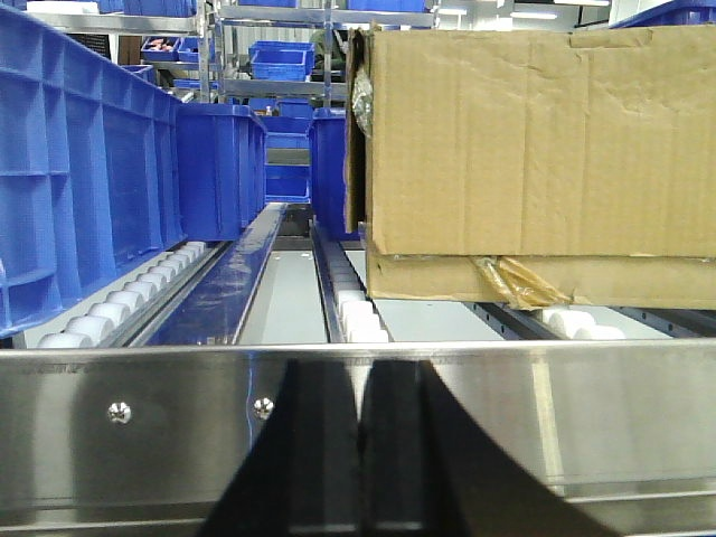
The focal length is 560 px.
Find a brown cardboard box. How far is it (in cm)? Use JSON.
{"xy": [538, 156], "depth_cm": 39.1}
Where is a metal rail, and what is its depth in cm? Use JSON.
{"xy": [134, 414], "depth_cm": 21.9}
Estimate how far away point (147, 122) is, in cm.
51.3
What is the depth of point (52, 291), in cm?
30.9
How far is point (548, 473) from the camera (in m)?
0.25
